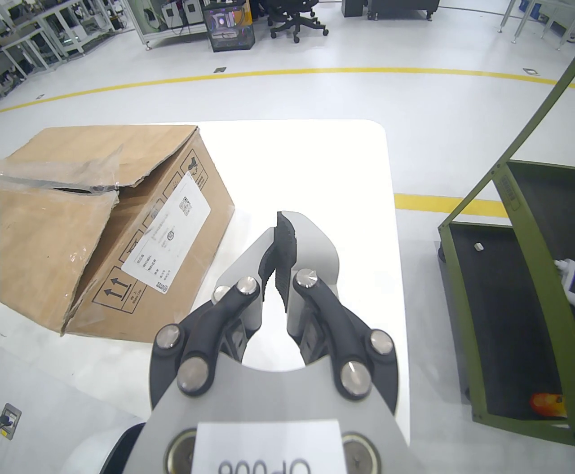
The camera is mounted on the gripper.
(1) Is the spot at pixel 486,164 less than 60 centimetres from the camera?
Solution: No
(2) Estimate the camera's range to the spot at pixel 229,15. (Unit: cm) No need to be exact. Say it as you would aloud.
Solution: Two hundred eleven centimetres
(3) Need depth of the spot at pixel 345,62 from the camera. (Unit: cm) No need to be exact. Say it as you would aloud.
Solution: One hundred ninety centimetres
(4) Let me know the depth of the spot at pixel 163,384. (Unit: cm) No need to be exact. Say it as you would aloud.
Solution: Six centimetres
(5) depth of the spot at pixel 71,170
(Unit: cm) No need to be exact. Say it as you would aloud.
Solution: Twenty-three centimetres
